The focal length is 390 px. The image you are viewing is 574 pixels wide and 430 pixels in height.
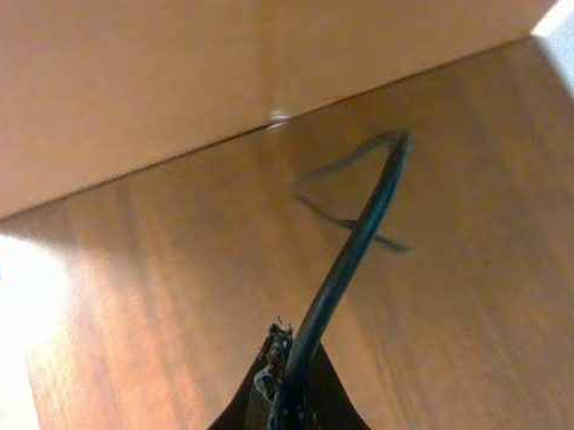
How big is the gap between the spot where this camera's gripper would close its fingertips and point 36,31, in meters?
0.287

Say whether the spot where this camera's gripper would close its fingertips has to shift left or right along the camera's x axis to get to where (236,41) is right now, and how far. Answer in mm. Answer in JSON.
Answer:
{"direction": "left", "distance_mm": 48}

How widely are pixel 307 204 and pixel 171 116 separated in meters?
0.194

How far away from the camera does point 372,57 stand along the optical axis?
0.462 metres

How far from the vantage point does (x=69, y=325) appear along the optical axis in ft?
1.527

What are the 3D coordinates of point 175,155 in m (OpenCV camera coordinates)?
(-0.145, -0.077, 0.509)

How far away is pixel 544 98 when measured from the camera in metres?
0.542

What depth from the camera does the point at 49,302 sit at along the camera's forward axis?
1.546 ft

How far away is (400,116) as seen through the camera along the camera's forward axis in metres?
0.532

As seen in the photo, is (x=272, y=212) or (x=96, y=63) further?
(x=272, y=212)

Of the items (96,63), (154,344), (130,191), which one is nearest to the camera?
(96,63)

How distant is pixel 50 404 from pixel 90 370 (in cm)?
5.4

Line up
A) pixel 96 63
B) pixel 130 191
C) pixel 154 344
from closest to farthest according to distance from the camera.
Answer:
1. pixel 96 63
2. pixel 154 344
3. pixel 130 191

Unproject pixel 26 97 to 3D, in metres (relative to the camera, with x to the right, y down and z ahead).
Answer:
(-0.209, -0.095, 0.317)

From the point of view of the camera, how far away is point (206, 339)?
18.23 inches

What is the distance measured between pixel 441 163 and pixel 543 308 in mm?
225

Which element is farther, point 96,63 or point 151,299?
point 151,299

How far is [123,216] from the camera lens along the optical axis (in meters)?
0.496

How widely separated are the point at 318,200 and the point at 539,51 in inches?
16.05

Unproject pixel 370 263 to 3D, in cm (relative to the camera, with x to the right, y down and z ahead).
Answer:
(10.5, 6.1, 48.5)

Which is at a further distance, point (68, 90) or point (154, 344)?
point (154, 344)

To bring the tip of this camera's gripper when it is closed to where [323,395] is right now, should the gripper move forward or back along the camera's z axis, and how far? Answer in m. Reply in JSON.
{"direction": "back", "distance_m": 0.030}

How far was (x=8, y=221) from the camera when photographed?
0.494 metres

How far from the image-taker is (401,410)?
44.6 centimetres

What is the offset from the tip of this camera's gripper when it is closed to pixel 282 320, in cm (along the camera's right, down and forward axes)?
(-0.7, 9.4, 37.4)

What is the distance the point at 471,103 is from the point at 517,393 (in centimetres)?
38.3

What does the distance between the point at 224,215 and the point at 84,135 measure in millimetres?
180
